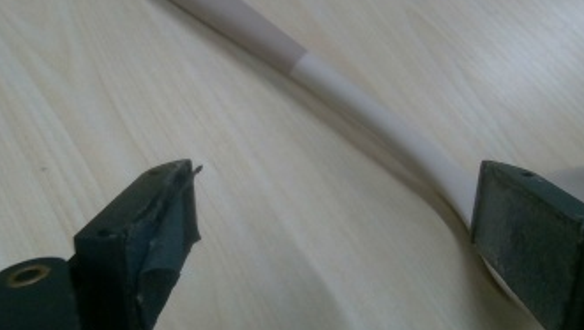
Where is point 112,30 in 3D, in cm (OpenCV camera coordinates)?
(-8.8, -6.6, 18.7)

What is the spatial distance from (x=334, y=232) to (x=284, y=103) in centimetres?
6.8

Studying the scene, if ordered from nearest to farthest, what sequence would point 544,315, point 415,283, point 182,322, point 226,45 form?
point 544,315 → point 182,322 → point 415,283 → point 226,45

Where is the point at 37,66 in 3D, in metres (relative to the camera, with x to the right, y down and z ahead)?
(-0.113, -0.044, 0.170)

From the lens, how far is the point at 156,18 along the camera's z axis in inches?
7.70

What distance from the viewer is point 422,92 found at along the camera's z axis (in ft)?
0.700

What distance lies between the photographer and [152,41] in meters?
0.189

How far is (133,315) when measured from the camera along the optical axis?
6.8 centimetres

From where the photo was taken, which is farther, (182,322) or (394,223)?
(394,223)

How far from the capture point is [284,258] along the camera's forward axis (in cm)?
15.8

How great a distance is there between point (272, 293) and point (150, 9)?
0.502 ft

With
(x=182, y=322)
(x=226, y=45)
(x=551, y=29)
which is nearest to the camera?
(x=182, y=322)

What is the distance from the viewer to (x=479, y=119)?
8.43 inches

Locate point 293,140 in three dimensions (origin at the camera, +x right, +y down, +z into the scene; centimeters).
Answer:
(0.1, -1.2, 18.3)

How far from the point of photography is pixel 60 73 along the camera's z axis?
171 millimetres

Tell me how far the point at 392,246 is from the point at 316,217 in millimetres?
36

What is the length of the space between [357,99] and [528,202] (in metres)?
0.117

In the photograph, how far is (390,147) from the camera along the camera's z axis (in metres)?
0.188

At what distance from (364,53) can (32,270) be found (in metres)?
0.192

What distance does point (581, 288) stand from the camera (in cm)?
6.6

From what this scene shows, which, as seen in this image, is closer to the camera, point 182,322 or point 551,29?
point 182,322

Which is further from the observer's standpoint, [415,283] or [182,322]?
[415,283]

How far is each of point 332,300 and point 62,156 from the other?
124 mm
